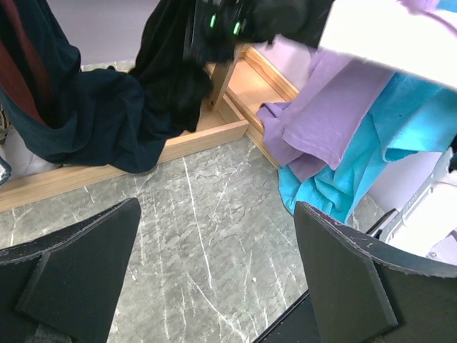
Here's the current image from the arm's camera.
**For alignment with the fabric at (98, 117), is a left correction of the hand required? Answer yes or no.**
yes

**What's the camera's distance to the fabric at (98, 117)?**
approx. 415 millimeters

